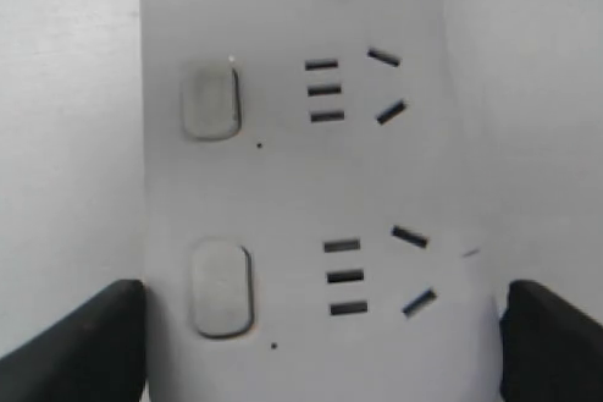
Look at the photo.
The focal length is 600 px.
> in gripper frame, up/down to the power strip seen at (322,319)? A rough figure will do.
1cm up
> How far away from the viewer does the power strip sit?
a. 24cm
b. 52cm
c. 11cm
c
